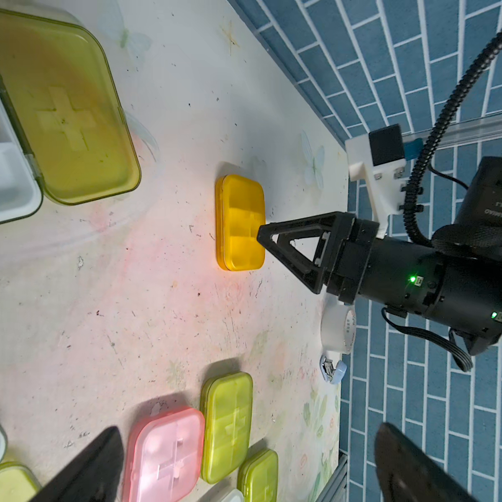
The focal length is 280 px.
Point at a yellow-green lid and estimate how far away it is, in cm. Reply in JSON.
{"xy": [60, 108], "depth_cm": 18.3}
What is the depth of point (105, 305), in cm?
21.1
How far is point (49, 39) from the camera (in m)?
0.177
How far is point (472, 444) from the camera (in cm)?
58.8
